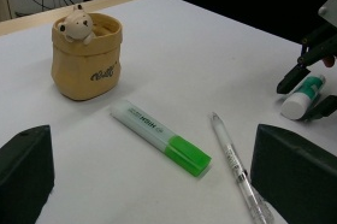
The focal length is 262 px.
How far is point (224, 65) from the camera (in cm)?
40.9
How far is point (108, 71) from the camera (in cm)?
30.4
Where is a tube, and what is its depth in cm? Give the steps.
Location: (306, 88)
Endpoints: (295, 88), (311, 103)
Size in the image = √((311 − 295)² + (103 − 88)²) = 22 px
Actual size ≈ 2.7 cm
Depth = focal length × actual size ÷ size in the image = 262 × 2.7 ÷ 22 = 32.2 cm
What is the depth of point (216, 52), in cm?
43.8
